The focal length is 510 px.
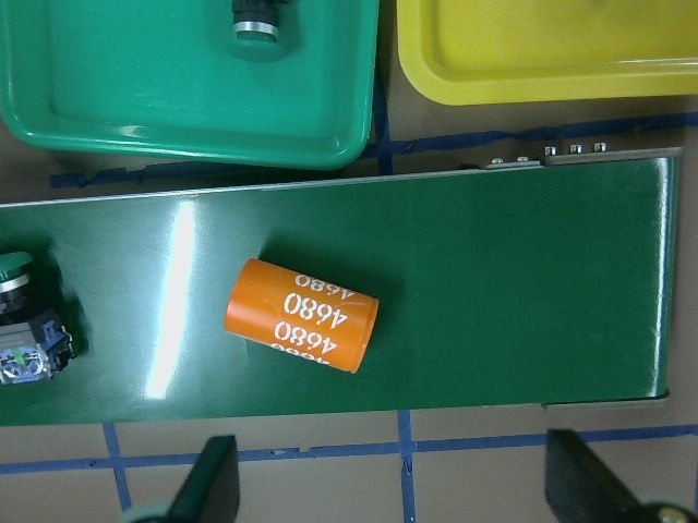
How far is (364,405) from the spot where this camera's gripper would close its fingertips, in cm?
17.1

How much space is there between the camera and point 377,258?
12.11 inches

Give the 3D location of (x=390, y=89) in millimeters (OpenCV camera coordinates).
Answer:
(27, -119, 351)

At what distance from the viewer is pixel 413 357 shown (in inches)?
12.57

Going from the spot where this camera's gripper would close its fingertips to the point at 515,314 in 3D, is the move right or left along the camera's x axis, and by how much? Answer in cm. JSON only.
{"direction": "right", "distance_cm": 8.8}

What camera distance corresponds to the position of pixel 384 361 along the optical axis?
1.053 ft

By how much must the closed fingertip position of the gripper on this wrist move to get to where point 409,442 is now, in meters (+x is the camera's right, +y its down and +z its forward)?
(0.036, 0.091, 0.254)

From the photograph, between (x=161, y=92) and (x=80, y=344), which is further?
(x=161, y=92)

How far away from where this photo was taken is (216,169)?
370mm

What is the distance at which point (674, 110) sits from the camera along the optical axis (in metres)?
0.35

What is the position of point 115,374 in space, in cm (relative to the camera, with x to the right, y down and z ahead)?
(-15.5, 7.4, 33.4)

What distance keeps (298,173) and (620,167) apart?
0.21 m

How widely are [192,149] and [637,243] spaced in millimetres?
285

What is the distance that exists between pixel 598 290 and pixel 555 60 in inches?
6.21

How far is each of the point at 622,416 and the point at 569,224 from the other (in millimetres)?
198

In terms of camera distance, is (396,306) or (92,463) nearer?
(396,306)

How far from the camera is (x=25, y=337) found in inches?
11.72

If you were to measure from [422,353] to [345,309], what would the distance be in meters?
0.07

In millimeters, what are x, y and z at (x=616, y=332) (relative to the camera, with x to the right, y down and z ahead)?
(162, 44, 309)

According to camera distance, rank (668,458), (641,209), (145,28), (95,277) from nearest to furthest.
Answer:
(641,209)
(95,277)
(145,28)
(668,458)

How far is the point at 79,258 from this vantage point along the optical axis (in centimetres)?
31.9

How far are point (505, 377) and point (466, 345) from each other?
1.28 inches

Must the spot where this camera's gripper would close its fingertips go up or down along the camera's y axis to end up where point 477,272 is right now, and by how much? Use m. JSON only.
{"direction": "up", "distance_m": 0.051}

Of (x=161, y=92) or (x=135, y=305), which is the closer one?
(x=135, y=305)

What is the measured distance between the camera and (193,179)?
0.37m

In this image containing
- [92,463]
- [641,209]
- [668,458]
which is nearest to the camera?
[641,209]

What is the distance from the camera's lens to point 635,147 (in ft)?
1.16
